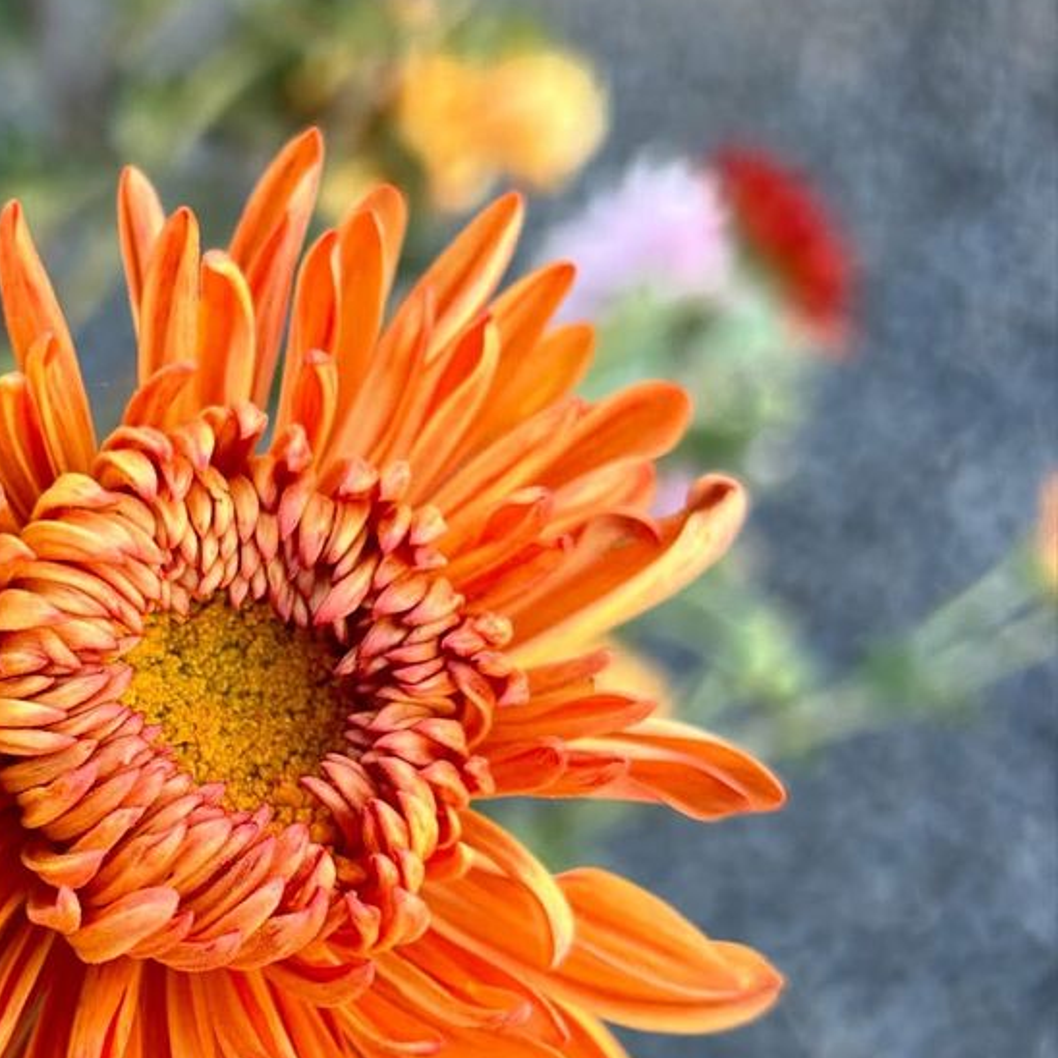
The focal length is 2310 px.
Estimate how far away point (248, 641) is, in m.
0.222
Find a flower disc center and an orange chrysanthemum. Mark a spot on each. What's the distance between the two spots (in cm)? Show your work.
Flower disc center: at (242, 701), depth: about 22.0 cm
Orange chrysanthemum: at (203, 790), depth: about 21.4 cm
Offset across the image: about 0.9 cm
Depth offset = 22.0 - 21.4 = 0.6 cm
Distance = sqrt(offset across the image^2 + depth offset^2) = sqrt(0.9^2 + 0.6^2) = 1.1 cm
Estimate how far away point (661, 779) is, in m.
0.212
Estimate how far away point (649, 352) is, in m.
0.305
